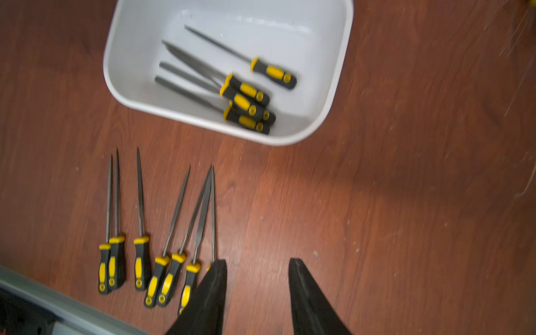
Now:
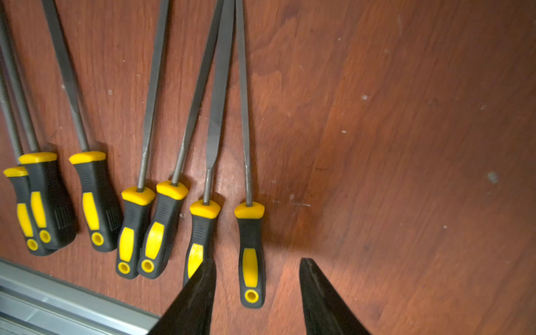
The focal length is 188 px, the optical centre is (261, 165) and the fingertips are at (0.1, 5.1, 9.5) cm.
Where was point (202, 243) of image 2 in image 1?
[190, 285]
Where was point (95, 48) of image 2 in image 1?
[154, 193]
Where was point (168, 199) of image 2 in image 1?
[176, 262]
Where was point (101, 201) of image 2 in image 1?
[144, 262]
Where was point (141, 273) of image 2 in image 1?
[157, 303]
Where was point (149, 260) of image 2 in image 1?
[163, 295]
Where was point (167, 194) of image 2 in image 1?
[176, 259]
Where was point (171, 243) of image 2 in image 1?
[174, 286]
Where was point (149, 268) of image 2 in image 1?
[162, 300]
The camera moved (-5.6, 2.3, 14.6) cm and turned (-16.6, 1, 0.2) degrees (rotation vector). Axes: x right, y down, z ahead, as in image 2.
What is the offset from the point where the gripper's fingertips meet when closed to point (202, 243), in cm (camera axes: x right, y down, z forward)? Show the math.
Same point in image 1: (190, 285)
Lens distortion: small, but non-square pixels can throw off triangulation
Depth ≈ 11.4 cm
Right of the camera ≈ -3.5 cm
Down from the camera ≈ 4.4 cm
Offset = (right, down, depth) - fingertips = (-3.5, 4.4, 11.4) - (0.1, 5.1, 9.5) = (-3.6, -0.7, 1.9) cm
Between the fingers? no
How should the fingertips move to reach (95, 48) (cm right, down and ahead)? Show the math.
Same point in image 1: (154, 193)
Lens distortion: small, but non-square pixels can throw off triangulation
Depth ≈ 10.6 cm
Right of the camera ≈ -9.4 cm
Down from the camera ≈ -6.2 cm
Offset = (right, down, depth) - fingertips = (-9.4, -6.2, 10.6) - (0.1, 5.1, 9.5) = (-9.5, -11.3, 1.1) cm
Between the fingers? no
